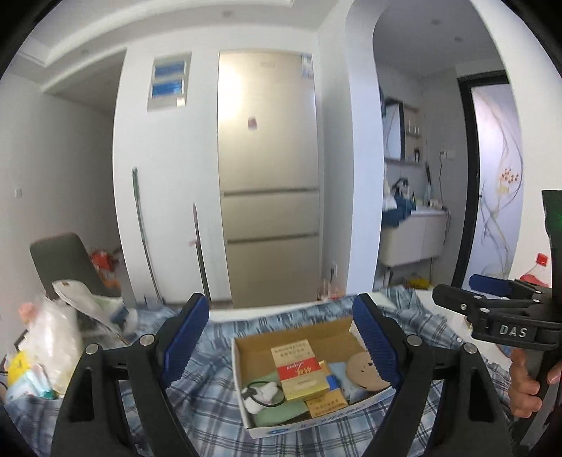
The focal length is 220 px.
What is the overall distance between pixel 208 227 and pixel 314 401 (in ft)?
4.868

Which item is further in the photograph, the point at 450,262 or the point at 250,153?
the point at 450,262

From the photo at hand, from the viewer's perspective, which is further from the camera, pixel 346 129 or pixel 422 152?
pixel 422 152

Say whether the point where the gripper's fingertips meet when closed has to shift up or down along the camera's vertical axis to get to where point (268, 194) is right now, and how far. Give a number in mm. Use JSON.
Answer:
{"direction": "up", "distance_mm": 253}

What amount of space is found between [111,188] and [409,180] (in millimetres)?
4102

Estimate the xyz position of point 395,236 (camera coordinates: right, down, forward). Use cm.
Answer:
(81.3, -0.8, 138.1)

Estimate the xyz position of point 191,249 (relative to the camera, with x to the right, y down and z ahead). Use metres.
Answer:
(-0.693, 0.094, 1.566)

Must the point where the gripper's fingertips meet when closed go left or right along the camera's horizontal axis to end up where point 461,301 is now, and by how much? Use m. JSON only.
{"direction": "right", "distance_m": 0.142}

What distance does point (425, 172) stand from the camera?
1.800 m

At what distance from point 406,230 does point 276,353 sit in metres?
1.465

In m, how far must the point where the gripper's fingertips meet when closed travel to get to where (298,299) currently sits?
1.192

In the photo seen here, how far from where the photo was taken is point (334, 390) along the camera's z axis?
0.771ft

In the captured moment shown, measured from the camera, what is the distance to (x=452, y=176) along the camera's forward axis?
1488mm

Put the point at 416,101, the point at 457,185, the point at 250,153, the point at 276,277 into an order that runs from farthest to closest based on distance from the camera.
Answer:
the point at 416,101 → the point at 457,185 → the point at 276,277 → the point at 250,153

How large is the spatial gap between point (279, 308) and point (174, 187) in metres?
1.321

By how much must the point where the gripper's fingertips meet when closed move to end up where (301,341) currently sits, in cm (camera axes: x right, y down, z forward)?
(3.1, 11.8, 15.8)

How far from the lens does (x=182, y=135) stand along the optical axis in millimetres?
1334

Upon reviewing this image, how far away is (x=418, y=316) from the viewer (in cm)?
35.5

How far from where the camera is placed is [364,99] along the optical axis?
3.622ft

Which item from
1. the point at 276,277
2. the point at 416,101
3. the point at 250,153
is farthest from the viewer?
the point at 416,101

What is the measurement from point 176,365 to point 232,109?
1.117 m

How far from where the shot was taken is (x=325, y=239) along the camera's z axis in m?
1.739

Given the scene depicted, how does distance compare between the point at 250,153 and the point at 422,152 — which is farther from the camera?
the point at 422,152

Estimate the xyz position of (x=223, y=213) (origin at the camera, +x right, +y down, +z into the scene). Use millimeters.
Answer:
(-289, -119, 1062)

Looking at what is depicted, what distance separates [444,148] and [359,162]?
1215mm

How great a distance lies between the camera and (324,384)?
22.1 cm

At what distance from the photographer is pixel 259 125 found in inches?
38.58
